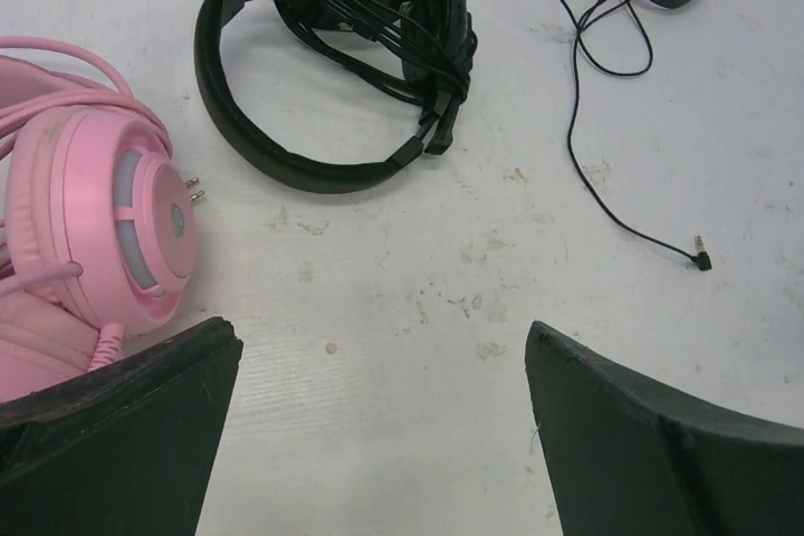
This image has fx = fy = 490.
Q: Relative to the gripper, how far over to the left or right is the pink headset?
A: 122 millimetres to the left
